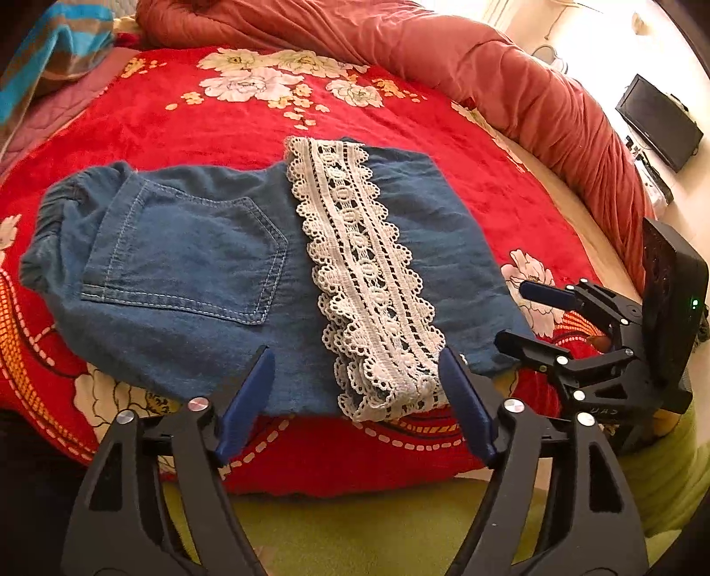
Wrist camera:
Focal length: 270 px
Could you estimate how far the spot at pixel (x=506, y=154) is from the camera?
About 0.449 meters from the camera.
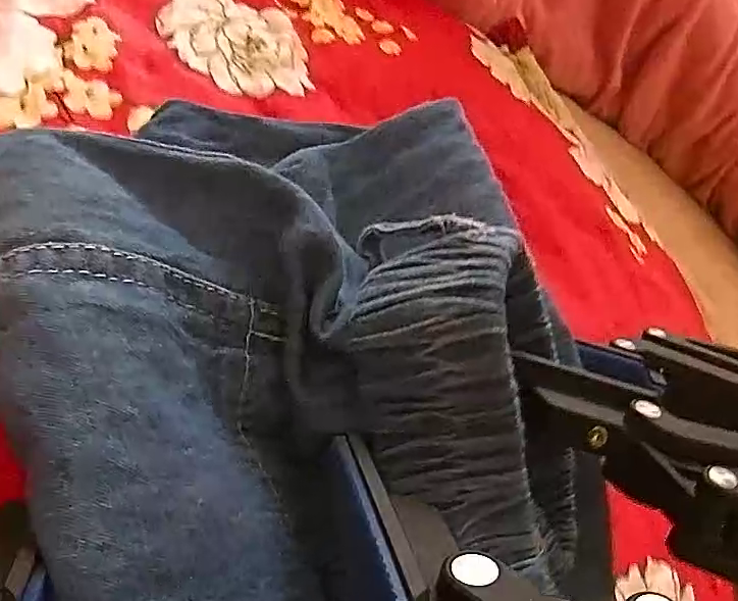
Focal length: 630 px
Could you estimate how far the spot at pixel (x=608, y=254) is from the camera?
About 0.440 meters from the camera.
